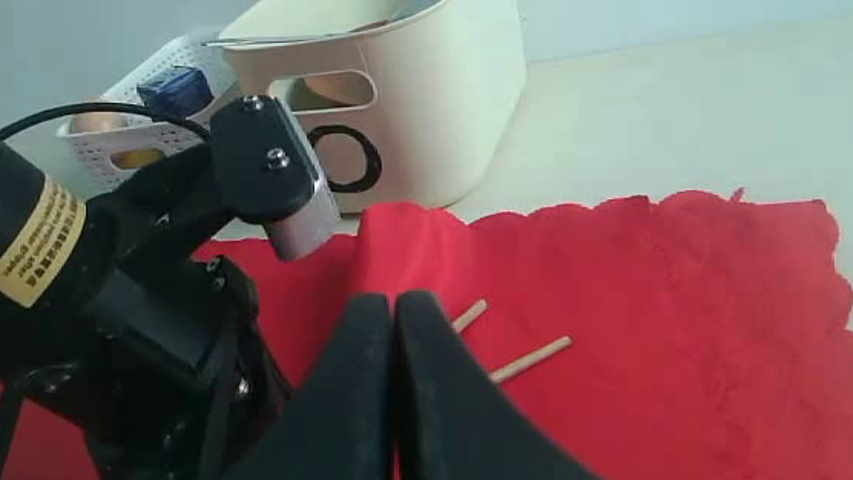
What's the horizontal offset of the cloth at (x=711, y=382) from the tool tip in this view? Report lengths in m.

Estimate: 0.146 metres to the right.

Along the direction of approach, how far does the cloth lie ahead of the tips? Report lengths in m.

Roughly 0.175 metres ahead of the tips.

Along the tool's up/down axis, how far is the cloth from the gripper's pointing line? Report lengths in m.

It's 0.143 metres down.

